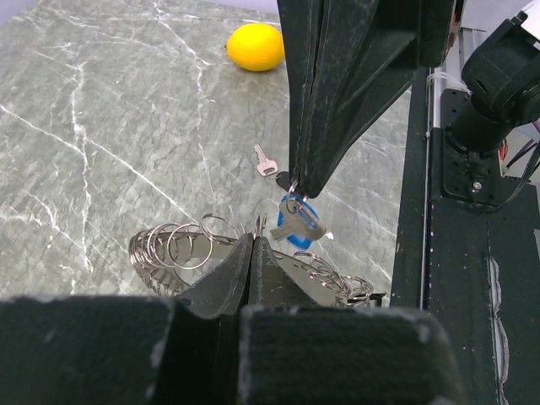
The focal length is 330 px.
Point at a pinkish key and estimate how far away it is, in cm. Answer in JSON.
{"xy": [267, 168], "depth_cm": 41.4}
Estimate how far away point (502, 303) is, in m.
0.326
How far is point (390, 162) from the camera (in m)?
0.426
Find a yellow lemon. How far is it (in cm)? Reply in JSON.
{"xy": [256, 44], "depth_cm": 47.6}
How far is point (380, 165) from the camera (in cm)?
42.2
